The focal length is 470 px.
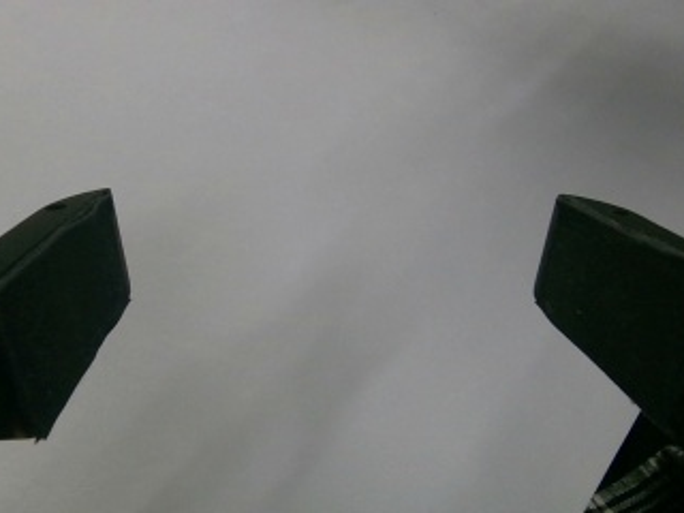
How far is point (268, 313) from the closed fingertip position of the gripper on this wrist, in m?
0.084

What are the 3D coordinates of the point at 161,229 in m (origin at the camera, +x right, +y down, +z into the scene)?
(-0.078, -0.012, 0.196)

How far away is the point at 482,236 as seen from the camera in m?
0.223

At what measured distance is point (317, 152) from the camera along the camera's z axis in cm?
23.5

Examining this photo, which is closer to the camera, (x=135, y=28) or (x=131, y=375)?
(x=131, y=375)

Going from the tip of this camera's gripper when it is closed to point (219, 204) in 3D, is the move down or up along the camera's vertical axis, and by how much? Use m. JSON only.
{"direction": "up", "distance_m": 0.019}

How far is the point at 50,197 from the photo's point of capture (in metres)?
0.195

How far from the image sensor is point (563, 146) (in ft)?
0.881

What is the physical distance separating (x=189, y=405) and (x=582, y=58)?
0.325 metres

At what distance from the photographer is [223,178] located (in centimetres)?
21.7

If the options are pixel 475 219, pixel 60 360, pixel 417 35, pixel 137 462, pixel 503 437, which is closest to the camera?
pixel 60 360

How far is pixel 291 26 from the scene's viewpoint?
0.291m

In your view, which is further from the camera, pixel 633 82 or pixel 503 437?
pixel 633 82

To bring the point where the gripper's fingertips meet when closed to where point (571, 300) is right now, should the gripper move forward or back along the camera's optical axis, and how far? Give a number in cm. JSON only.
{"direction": "back", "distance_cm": 1.7}

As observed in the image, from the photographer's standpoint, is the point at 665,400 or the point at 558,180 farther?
the point at 558,180

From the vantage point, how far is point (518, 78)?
29.8 centimetres

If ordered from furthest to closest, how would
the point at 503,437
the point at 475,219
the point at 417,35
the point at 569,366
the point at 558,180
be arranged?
the point at 417,35 > the point at 558,180 > the point at 475,219 > the point at 569,366 > the point at 503,437

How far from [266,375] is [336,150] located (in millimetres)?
122

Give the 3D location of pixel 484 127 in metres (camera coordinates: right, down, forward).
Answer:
(0.079, -0.073, 0.267)

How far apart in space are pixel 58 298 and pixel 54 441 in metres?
0.106

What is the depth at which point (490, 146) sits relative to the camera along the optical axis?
0.849 ft

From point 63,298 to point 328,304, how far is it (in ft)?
0.416

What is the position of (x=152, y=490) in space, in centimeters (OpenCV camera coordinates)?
(-6.1, 7.5, 14.3)

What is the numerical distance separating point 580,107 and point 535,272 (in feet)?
0.441

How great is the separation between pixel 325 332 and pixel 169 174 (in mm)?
105

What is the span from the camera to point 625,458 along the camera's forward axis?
17.7 cm

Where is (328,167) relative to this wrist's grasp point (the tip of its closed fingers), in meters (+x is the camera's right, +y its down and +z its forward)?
(-0.004, -0.039, 0.123)
